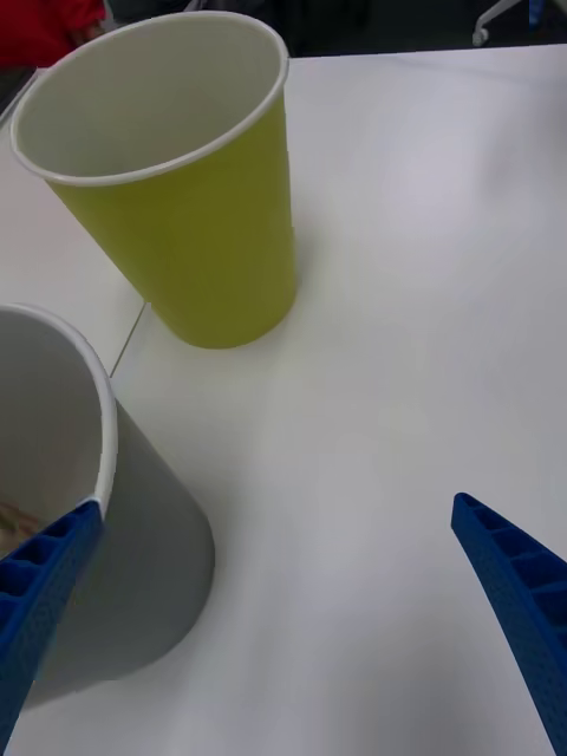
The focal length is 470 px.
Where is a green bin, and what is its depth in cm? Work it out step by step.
Location: (206, 225)
Edges: (49, 186), (289, 177)
Size in the image = sqrt((289 - 49)**2 + (186 - 177)**2) = 240 px
Real size ~ 17.5 cm
Depth = focal length * real size / size in the image = 470 * 17.5 / 240 = 34.3 cm
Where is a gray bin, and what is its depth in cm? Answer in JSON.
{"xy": [117, 568], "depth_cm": 21.3}
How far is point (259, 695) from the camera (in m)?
0.332
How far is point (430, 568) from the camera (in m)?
0.351
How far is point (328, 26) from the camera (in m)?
2.239
